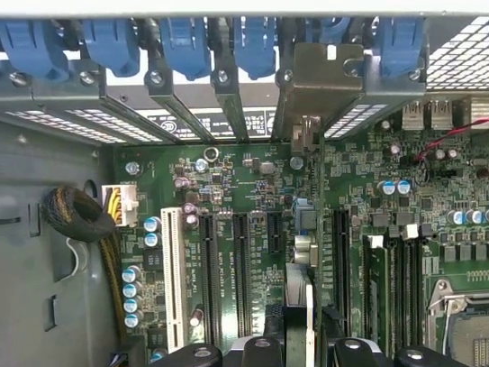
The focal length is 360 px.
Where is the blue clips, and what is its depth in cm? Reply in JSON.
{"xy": [186, 44], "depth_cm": 9.5}
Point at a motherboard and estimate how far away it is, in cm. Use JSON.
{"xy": [448, 175], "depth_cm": 22.3}
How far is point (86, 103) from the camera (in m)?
0.113
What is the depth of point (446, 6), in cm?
7.2
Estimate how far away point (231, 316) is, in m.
0.222
